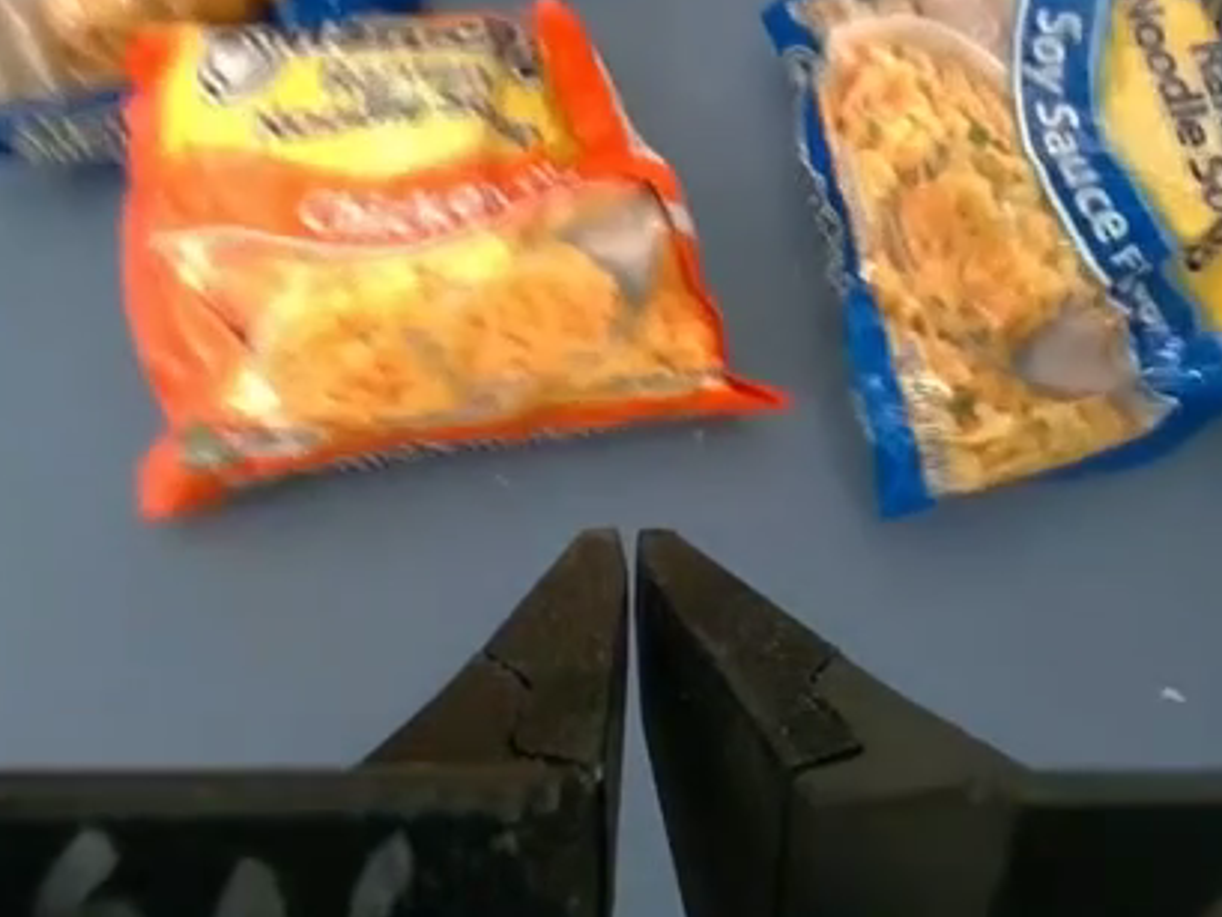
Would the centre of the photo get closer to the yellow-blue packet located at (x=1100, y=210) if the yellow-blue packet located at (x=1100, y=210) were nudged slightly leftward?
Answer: Yes.
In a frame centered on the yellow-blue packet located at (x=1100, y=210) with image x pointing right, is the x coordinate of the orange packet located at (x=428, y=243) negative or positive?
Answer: Negative.
